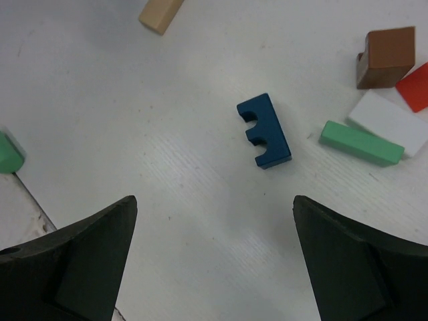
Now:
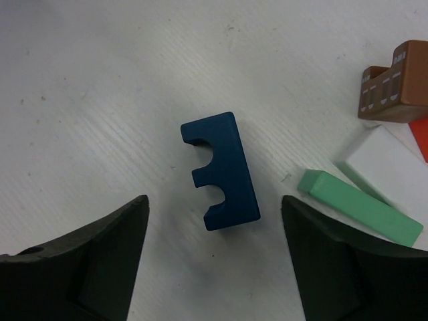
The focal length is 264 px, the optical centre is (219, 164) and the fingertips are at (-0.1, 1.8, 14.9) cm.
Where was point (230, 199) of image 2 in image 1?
[270, 145]
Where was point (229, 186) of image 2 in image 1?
[269, 137]
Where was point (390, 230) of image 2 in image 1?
[380, 153]
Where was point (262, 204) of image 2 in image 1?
[293, 151]
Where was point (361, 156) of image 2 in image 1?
[359, 112]
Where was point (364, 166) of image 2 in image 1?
[362, 118]
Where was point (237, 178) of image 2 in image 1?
[274, 131]
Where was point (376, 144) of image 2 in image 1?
[369, 103]
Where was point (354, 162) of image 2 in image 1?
[354, 116]
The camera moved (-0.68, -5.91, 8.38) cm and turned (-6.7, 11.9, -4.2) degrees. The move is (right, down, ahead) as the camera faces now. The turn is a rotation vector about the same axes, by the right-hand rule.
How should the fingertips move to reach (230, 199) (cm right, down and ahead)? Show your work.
Same point in image 1: (270, 145)
Lens distortion: small
Without the rotation = (270, 145) rotated by (6.7, -11.9, 4.2) degrees = (217, 116)
Shift in y = 116 - 199 = -83 px
Pixels from centre = 116 - 164 = -48 px
Depth = (focal length * move down - pixels from centre * move ahead) / shift = (264 * (-5.91) - (-48) * 8.38) / (-83) = (-1560.24 - (-402.24)) / (-83) = -1158 / (-83) = 14.0 cm
Right of the camera = (x - centre x) * depth / focal length = (230 - 219) * 14.0 / 264 = 0.6 cm
Down from the camera = (y - centre y) * depth / focal length = (199 - 164) * 14.0 / 264 = 1.9 cm
From the fingertips = (right, down, depth) - fingertips = (0.6, 1.9, 14.0) - (-0.1, 1.8, 14.9) = (0.7, 0.1, -0.9) cm
If I closed now, would that point be between the fingertips? yes
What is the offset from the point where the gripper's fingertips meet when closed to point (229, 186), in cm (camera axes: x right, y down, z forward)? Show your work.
Same point in image 1: (269, 137)
Lens distortion: small
Without the rotation = (269, 137) rotated by (6.7, -11.9, 4.2) degrees = (217, 108)
Shift in y = 108 - 186 = -78 px
Pixels from centre = 108 - 164 = -56 px
Depth = (focal length * move down - pixels from centre * move ahead) / shift = (264 * (-5.91) - (-56) * 8.38) / (-78) = (-1560.24 - (-469.28)) / (-78) = -1090.96 / (-78) = 14.0 cm
Right of the camera = (x - centre x) * depth / focal length = (229 - 219) * 14.0 / 264 = 0.5 cm
Down from the camera = (y - centre y) * depth / focal length = (186 - 164) * 14.0 / 264 = 1.2 cm
From the fingertips = (right, down, depth) - fingertips = (0.5, 1.2, 14.0) - (-0.1, 1.8, 14.9) = (0.6, -0.6, -0.9) cm
If I closed now, would that point be between the fingertips? maybe
